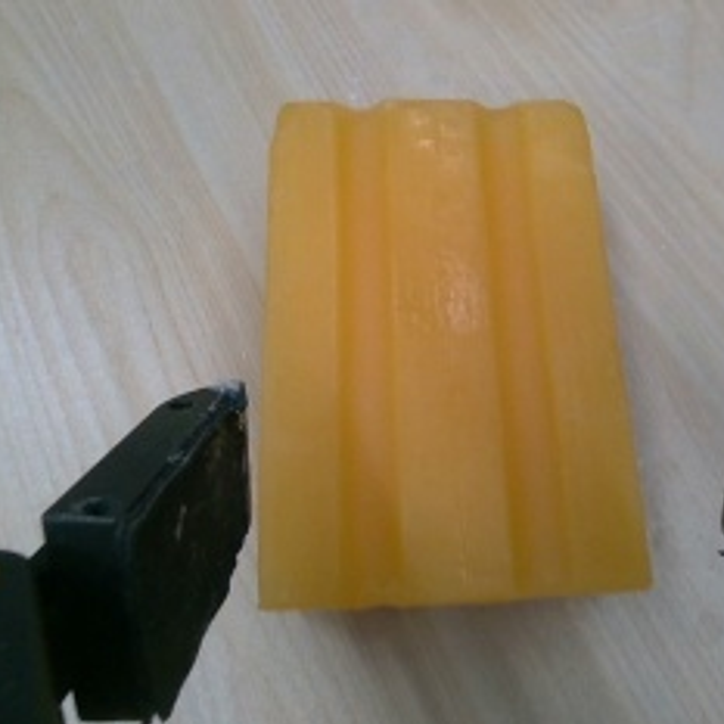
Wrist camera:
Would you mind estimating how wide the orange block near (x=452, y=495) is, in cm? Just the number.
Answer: 6.9
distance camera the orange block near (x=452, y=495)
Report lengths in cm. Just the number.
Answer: 12.6
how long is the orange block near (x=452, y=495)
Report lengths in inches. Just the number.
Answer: 4.1
